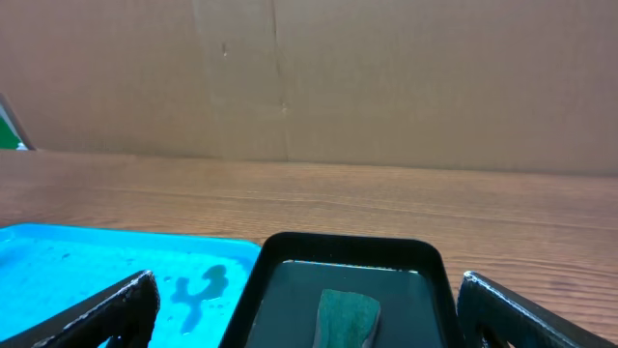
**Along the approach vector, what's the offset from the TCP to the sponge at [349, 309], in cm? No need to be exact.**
15

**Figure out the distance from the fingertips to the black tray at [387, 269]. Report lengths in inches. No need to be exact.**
11

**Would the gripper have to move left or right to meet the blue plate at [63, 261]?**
left

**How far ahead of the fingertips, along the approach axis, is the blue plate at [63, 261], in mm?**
237

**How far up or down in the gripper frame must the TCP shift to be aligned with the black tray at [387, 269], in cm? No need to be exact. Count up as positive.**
-17

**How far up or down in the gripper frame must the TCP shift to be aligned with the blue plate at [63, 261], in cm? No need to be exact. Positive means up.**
-19

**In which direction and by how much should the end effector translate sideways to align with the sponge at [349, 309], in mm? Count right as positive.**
40

